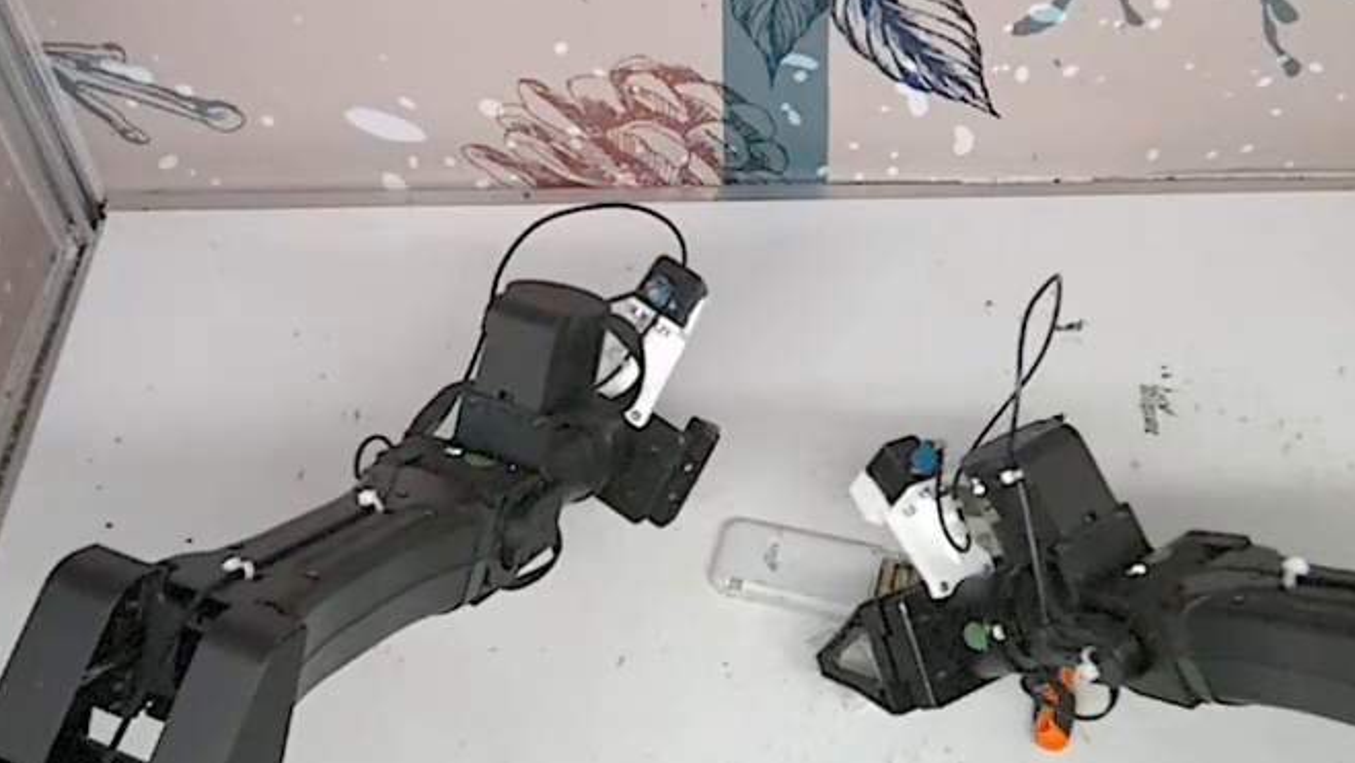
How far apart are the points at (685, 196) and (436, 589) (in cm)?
66.7
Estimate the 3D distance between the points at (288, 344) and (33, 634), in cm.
65.3
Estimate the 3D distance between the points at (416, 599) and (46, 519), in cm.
52.4
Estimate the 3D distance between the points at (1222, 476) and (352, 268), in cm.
69.1
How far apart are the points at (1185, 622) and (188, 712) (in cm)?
42.0
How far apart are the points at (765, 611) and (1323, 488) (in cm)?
40.6
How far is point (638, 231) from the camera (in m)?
0.757
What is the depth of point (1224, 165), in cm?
126.6
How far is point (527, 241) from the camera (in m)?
0.737
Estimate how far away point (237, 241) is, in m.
1.230
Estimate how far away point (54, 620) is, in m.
0.514
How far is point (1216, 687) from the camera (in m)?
0.666
